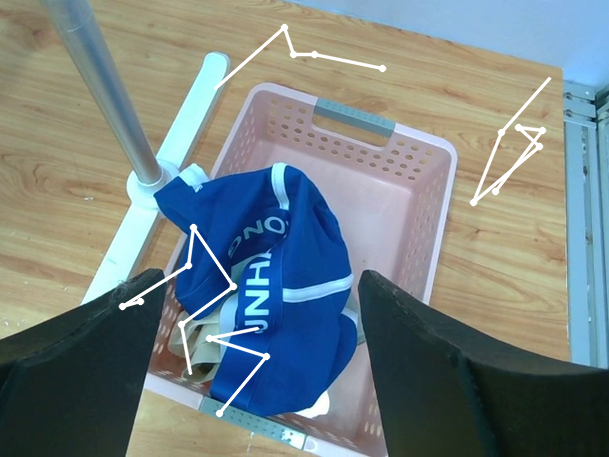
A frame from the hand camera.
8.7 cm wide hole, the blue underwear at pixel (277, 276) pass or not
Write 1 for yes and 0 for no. 0
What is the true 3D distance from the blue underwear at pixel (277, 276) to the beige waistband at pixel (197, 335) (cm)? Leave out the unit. 12.7
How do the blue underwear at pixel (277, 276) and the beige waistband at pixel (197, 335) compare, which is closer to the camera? blue underwear
